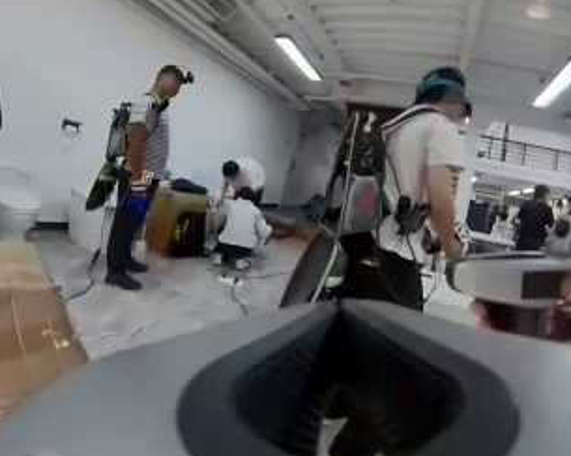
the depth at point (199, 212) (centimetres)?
301.1
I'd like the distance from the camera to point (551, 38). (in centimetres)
149.0
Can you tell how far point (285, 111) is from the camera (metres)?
5.242
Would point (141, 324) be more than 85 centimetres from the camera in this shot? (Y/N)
Y
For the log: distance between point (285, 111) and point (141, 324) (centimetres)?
466.6
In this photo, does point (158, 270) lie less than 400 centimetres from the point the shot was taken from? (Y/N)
Y
